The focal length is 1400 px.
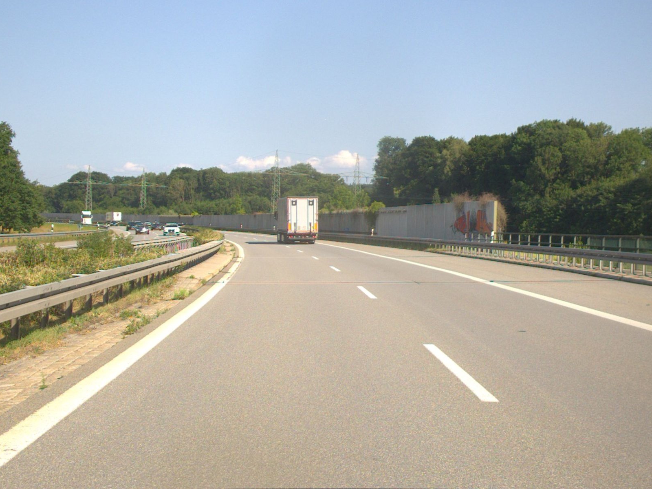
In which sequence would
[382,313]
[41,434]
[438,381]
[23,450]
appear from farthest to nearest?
1. [382,313]
2. [438,381]
3. [41,434]
4. [23,450]

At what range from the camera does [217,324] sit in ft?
70.9

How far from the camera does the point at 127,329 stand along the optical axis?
67.6ft

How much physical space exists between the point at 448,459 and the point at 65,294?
31.3 feet

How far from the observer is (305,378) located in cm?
1402

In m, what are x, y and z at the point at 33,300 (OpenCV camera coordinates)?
(-3.32, 0.63, 15.82)

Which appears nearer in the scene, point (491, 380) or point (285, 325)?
point (491, 380)

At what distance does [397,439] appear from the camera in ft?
33.1

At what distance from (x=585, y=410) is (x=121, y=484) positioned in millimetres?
4757

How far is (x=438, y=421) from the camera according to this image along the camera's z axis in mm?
10915

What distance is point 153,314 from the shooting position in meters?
24.1

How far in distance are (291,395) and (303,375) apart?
1.59 metres

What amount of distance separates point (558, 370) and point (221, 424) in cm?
534

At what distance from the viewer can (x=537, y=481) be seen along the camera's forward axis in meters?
8.35

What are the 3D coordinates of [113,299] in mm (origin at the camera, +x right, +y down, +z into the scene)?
(-3874, 1000, 25439)

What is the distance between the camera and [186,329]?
2057 cm

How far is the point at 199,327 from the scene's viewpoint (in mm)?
20665

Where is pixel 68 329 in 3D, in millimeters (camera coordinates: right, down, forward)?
(-3434, 1125, 18605)

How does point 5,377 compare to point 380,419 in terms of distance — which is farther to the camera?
point 5,377

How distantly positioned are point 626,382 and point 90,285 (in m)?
8.86

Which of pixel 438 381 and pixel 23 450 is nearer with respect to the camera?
pixel 23 450

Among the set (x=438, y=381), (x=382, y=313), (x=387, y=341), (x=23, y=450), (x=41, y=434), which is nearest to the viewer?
(x=23, y=450)

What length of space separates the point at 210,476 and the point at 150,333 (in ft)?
36.5
